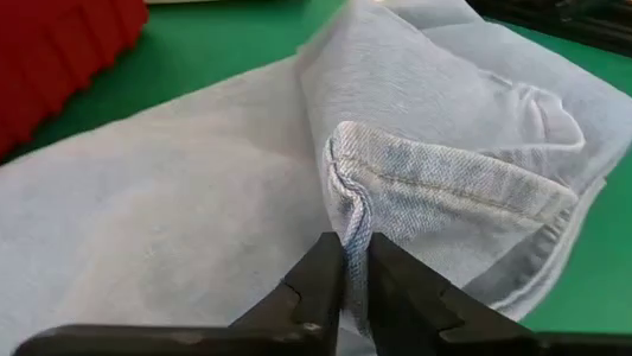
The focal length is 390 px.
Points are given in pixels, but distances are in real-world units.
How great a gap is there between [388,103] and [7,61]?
0.805 ft

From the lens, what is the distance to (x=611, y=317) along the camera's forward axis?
23.2cm

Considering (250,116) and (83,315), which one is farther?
(250,116)

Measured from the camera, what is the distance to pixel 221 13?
0.395 m

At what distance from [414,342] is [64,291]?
15.6cm

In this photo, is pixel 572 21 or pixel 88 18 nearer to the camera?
pixel 88 18

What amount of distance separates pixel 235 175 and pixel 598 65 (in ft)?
1.216

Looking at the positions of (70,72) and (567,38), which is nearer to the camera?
(70,72)

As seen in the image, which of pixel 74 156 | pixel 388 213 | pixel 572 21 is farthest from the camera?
pixel 572 21

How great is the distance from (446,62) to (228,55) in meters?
0.216

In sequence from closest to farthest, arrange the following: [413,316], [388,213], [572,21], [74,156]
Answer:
[413,316] → [388,213] → [74,156] → [572,21]

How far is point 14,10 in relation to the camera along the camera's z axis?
9.26 inches

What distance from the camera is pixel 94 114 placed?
30.4 centimetres

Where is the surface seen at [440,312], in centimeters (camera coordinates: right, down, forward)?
(2.0, 2.2, 6.3)

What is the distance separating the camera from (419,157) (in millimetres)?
133

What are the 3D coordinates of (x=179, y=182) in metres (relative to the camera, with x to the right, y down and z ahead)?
(-0.069, 0.002, 0.191)

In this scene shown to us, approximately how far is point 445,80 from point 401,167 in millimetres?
93

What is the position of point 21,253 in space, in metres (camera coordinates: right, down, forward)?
(-0.130, 0.033, 0.164)

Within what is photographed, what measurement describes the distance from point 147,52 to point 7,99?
12.9 centimetres

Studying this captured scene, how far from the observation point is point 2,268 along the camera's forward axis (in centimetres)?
16.0

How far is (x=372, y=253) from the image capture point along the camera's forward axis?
0.092m

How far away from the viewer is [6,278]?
0.521 ft

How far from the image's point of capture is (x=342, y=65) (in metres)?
0.187
